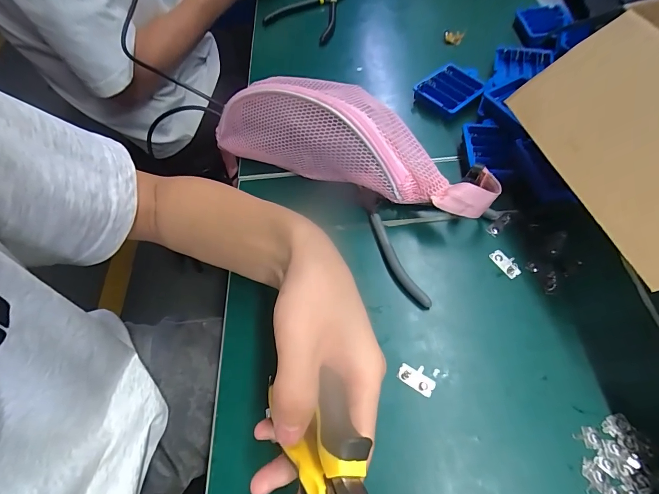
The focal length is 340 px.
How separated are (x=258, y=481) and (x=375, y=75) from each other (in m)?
0.46

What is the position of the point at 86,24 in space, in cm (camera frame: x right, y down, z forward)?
(-30.6, -28.1, 43.1)

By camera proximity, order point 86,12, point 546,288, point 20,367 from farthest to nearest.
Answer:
point 86,12 → point 546,288 → point 20,367

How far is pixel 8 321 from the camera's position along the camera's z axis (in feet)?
0.73

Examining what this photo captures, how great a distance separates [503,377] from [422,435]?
8.0 cm

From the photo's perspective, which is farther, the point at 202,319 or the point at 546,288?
the point at 202,319

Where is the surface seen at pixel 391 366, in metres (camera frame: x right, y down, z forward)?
(0.051, 0.098, 0.282)

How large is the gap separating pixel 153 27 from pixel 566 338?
0.75 metres

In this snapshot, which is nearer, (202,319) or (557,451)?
(557,451)

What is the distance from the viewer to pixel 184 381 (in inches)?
14.83

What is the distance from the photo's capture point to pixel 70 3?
41.9 cm

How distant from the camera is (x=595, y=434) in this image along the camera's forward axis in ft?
0.81

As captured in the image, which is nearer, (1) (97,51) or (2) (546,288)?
(2) (546,288)

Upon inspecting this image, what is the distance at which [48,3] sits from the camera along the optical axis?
0.41m

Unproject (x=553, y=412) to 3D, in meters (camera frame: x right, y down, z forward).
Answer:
(0.170, 0.125, 0.258)

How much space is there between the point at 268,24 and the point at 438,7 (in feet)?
0.88

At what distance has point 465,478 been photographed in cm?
24.3

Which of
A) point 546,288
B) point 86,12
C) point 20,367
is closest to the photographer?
point 20,367

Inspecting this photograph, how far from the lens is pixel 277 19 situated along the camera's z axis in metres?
0.54

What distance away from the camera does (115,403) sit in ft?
1.19

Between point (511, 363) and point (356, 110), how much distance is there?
0.835 feet

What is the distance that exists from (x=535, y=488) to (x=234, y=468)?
8.45 inches

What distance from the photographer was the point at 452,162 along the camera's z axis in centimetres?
38.6
